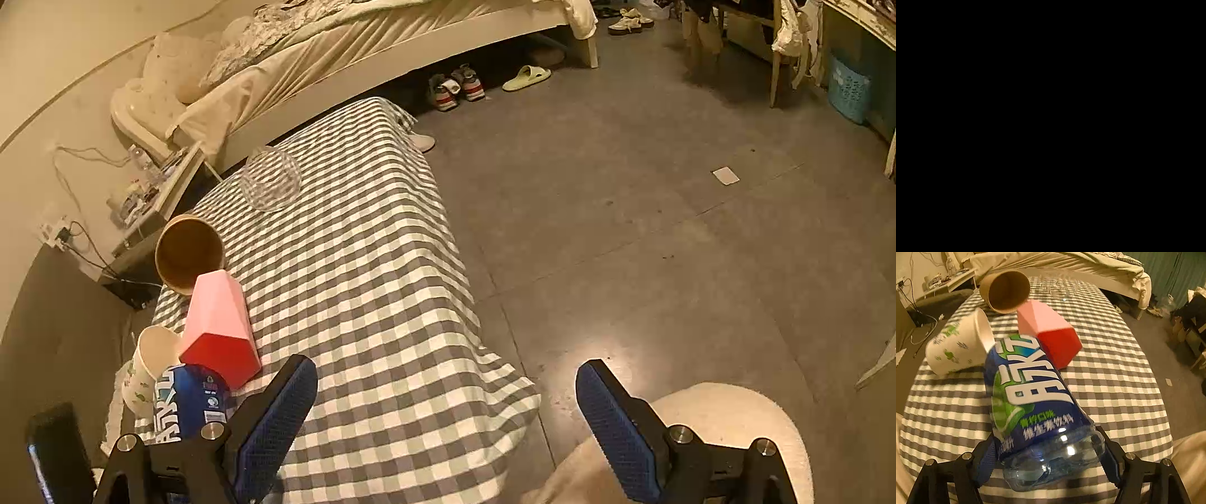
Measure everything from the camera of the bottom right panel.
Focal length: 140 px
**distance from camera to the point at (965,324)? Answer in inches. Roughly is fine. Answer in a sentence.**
The range from the camera to the point at (965,324) is 5 inches.

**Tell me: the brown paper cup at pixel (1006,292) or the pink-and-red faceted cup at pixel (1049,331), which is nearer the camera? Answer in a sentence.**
Of the two, the brown paper cup at pixel (1006,292) and the pink-and-red faceted cup at pixel (1049,331), the one nearest the camera is the pink-and-red faceted cup.

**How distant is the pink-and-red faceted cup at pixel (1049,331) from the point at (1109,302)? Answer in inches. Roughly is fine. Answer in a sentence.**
From the point at (1109,302) to the pink-and-red faceted cup at pixel (1049,331) it is 12 inches.

